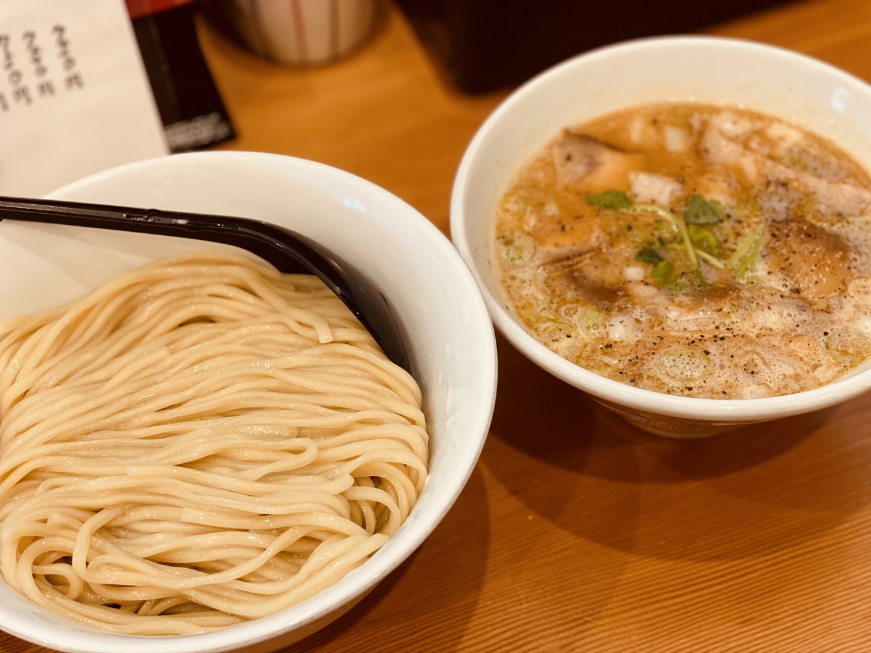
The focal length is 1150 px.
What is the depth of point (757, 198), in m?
0.441
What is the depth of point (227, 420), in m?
0.370
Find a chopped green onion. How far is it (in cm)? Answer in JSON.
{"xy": [746, 252], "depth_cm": 42.1}
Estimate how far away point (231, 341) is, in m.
0.392
